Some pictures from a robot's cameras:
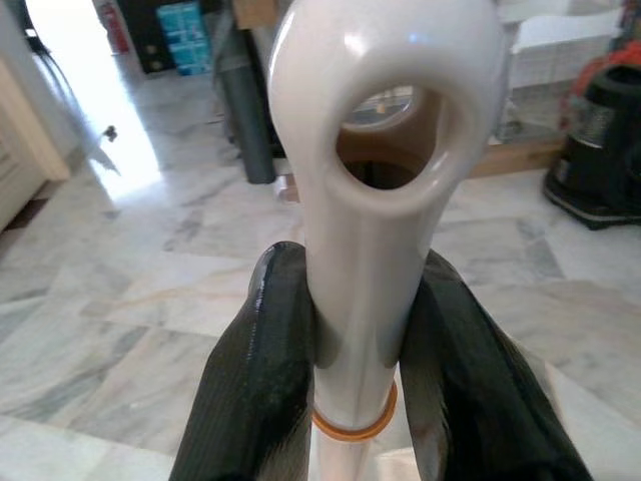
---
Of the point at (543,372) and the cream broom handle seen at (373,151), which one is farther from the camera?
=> point at (543,372)
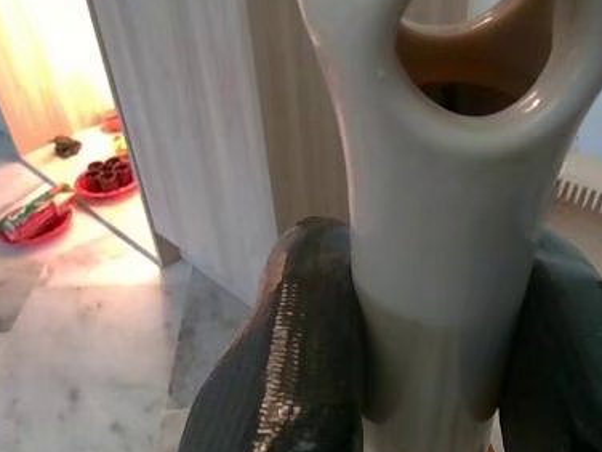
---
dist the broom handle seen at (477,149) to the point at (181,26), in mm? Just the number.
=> 848
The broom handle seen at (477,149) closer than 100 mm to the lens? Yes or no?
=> yes
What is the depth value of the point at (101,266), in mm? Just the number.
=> 1334
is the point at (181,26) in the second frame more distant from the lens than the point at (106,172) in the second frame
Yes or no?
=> no
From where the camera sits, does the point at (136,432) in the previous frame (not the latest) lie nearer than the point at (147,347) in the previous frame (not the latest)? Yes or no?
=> yes
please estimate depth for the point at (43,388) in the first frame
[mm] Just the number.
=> 995
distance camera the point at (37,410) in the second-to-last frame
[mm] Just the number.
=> 952
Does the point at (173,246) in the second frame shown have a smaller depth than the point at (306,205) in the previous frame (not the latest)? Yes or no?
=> no
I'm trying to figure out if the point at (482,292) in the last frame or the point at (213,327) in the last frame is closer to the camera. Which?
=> point at (482,292) in the last frame
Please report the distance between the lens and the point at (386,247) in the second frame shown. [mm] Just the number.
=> 68
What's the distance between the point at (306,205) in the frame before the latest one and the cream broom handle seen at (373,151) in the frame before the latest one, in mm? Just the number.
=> 13
